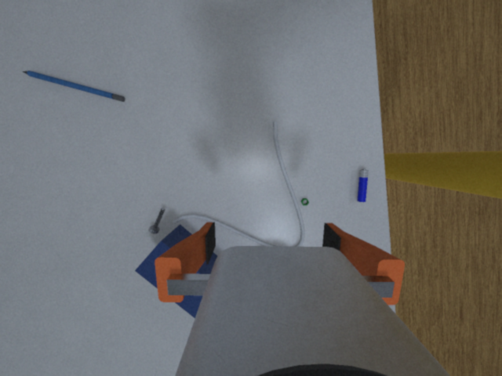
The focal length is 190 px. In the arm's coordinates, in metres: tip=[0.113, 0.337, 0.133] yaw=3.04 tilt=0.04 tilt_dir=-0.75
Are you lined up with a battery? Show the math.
Battery: at (362, 186)
Where the gripper would land: (264, 203)
Error right in the image ≈ 0.131 m
Error up in the image ≈ 0.027 m
Image right, in the arm's axes = (cos(yaw), sin(yaw)) = (cos(3.04), sin(3.04)) = (-0.995, 0.101)
Image up, in the arm's axes = (-sin(yaw), cos(yaw)) = (-0.101, -0.995)
Move = error right * image right + error up * image up = 0.131 * (-0.995, 0.101) + 0.027 * (-0.101, -0.995) = (-0.133, -0.014) m
New position = tip + move = (0.113, 0.337) + (-0.133, -0.014) = (-0.020, 0.323) m
Distance to move = sqrt((-0.133)^2 + (-0.014)^2) = 0.134 m
Lined up (within 0.02 m)? 0.134 >= 0.02, so no
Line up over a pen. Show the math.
Pen: at (75, 85)
Where the gripper would land: (264, 203)
Error right in the image ≈ -0.253 m
Error up in the image ≈ 0.159 m
Image right, in the arm's axes = (cos(yaw), sin(yaw)) = (cos(3.04), sin(3.04)) = (-0.995, 0.101)
Image up, in the arm's axes = (-sin(yaw), cos(yaw)) = (-0.101, -0.995)
Move = error right * image right + error up * image up = -0.253 * (-0.995, 0.101) + 0.159 * (-0.101, -0.995) = (0.236, -0.184) m
New position = tip + move = (0.113, 0.337) + (0.236, -0.184) = (0.349, 0.153) m
Distance to move = sqrt(0.236^2 + (-0.184)^2) = 0.299 m
Lined up to begin with (within 0.02 m)? 0.299 >= 0.02, so no
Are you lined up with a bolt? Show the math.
Bolt: at (155, 226)
Where the gripper would land: (264, 203)
Error right in the image ≈ -0.160 m
Error up in the image ≈ -0.035 m
Image right, in the arm's axes = (cos(yaw), sin(yaw)) = (cos(3.04), sin(3.04)) = (-0.995, 0.101)
Image up, in the arm's axes = (-sin(yaw), cos(yaw)) = (-0.101, -0.995)
Move = error right * image right + error up * image up = -0.160 * (-0.995, 0.101) + (-0.035) * (-0.101, -0.995) = (0.163, 0.019) m
New position = tip + move = (0.113, 0.337) + (0.163, 0.019) = (0.276, 0.356) m
Distance to move = sqrt(0.163^2 + 0.019^2) = 0.164 m
Lined up (within 0.02 m)? 0.164 >= 0.02, so no
